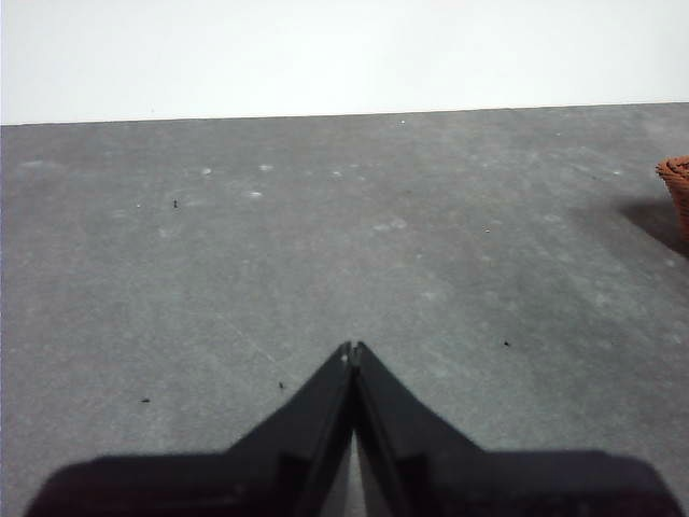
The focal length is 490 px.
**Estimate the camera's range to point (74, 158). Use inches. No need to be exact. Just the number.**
22

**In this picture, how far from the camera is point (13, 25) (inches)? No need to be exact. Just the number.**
24

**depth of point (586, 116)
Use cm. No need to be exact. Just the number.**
78

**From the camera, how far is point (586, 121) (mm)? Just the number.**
758

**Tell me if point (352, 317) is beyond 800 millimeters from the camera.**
No.

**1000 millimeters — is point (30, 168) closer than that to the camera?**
Yes.

